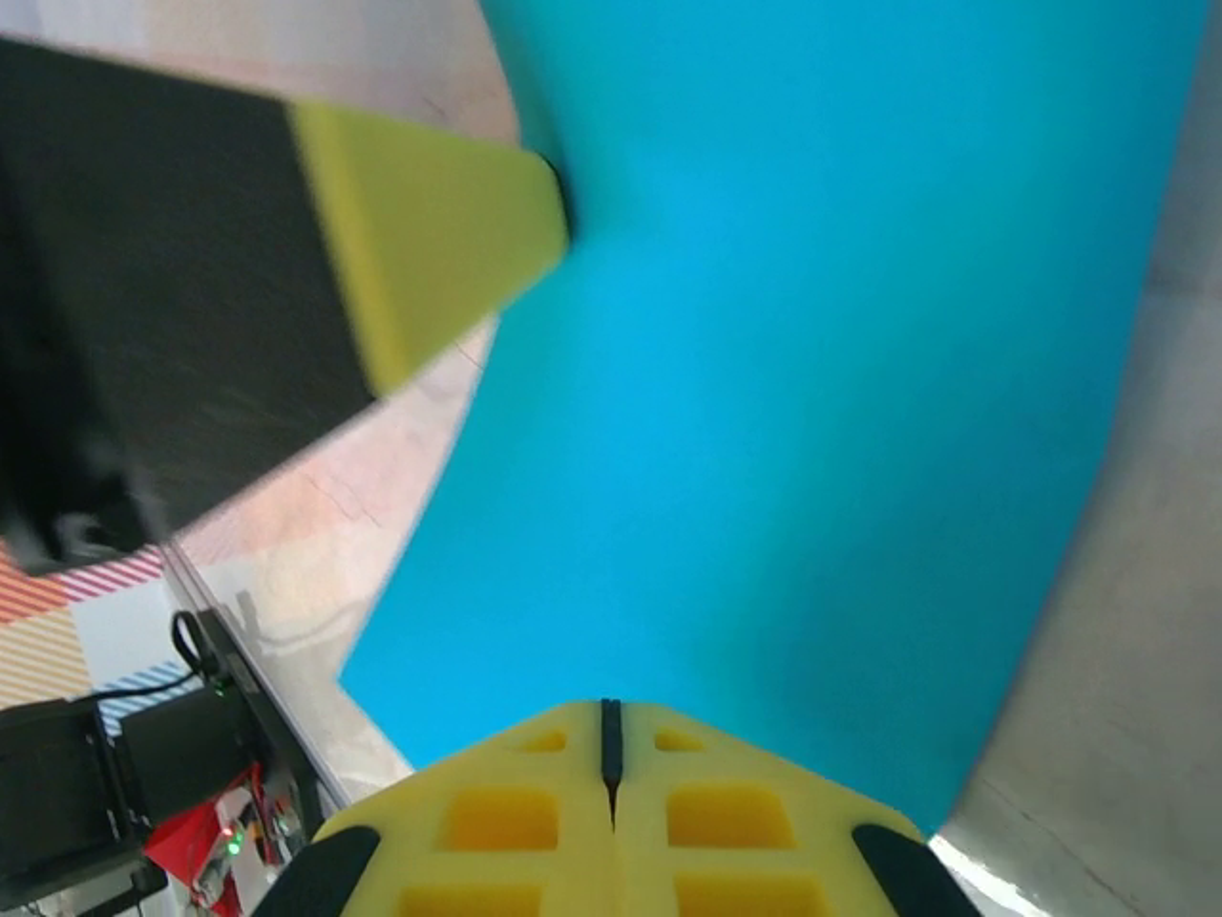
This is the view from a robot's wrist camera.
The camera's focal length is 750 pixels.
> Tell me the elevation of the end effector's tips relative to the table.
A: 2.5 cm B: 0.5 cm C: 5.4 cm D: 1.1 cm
A
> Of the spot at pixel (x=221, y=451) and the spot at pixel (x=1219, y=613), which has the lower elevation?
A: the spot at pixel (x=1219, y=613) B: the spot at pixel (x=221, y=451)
A
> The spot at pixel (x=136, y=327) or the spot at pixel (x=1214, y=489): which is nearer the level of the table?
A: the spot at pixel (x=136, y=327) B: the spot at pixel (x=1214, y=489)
B
